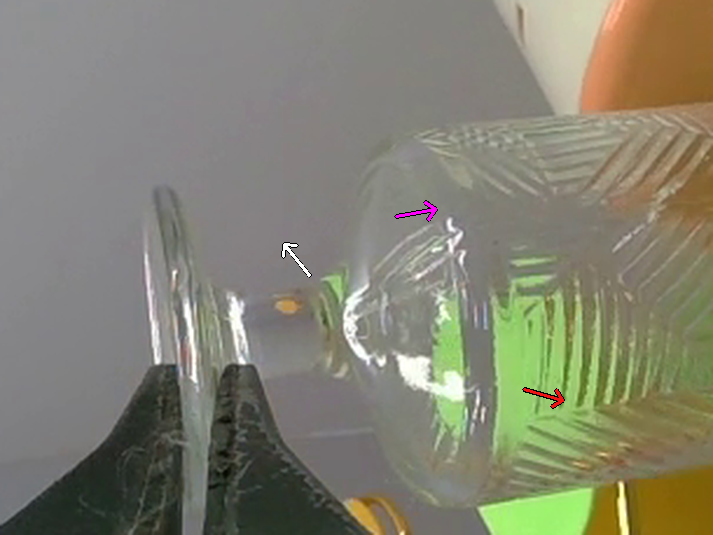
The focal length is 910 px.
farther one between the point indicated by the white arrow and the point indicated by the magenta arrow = the point indicated by the white arrow
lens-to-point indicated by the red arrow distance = 14.8cm
